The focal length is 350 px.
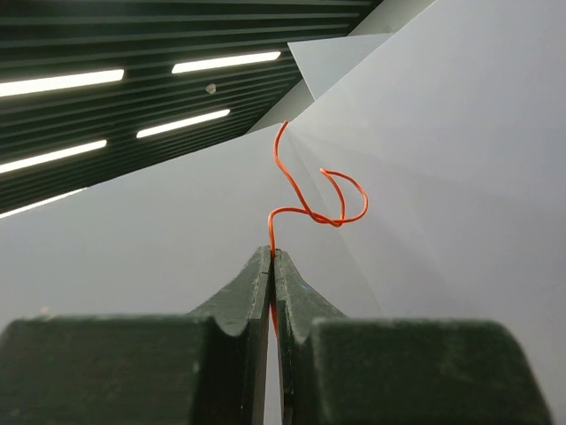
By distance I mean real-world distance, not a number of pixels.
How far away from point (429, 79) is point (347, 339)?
78.4 cm

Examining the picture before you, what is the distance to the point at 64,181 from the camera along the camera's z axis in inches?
131.76

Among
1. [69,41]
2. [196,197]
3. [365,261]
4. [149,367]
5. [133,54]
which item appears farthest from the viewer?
[133,54]

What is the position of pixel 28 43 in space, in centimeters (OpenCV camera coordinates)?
(-125.8, -87.3, 174.3)

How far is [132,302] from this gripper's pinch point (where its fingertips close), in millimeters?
612

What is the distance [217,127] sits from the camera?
4235 mm

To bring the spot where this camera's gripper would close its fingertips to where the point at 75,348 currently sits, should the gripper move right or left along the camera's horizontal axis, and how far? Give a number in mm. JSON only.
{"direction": "left", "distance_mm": 17}

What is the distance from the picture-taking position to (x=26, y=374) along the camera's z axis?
31 mm

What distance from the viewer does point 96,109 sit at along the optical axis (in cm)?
262.2

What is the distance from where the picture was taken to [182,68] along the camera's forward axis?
2680 mm

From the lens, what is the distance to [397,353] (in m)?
0.03

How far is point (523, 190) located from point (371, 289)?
49.4 centimetres

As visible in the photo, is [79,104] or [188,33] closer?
[188,33]

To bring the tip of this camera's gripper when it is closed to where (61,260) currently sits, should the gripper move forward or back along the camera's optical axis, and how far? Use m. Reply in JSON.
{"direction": "forward", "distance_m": 0.479}

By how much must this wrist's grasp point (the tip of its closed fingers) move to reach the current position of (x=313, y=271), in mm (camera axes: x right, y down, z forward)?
(102, 132, 786)

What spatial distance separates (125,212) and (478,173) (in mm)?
728

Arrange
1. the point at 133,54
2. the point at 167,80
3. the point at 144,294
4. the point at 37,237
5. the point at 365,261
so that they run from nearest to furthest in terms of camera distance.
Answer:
the point at 37,237, the point at 144,294, the point at 365,261, the point at 133,54, the point at 167,80

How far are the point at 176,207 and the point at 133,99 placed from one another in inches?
92.57

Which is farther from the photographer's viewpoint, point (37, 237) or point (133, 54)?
point (133, 54)

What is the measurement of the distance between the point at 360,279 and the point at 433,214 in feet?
1.02

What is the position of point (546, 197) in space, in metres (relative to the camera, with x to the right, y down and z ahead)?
(0.500, -0.033, 0.634)

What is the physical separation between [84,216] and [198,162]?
0.28 m

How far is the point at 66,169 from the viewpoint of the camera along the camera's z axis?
3190mm

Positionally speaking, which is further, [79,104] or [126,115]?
[126,115]

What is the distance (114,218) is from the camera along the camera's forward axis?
70.2 cm

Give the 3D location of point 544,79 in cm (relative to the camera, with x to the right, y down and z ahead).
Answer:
(44.5, -22.6, 56.9)

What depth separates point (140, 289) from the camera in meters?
0.69
